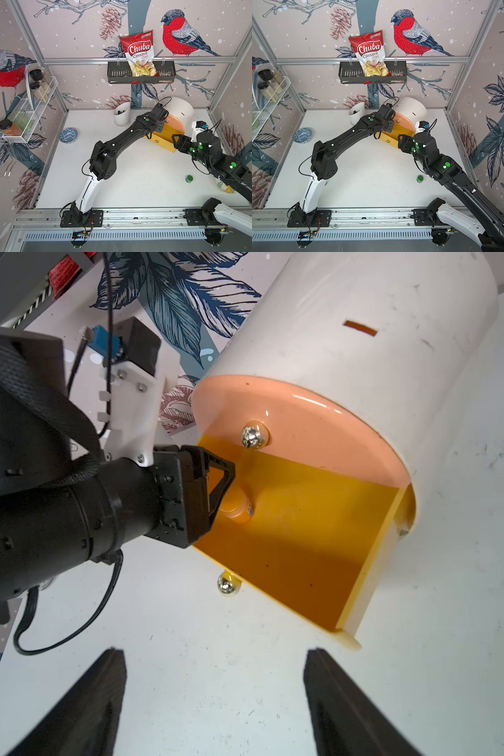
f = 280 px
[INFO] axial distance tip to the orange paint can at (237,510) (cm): 22.3
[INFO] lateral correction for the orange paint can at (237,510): right
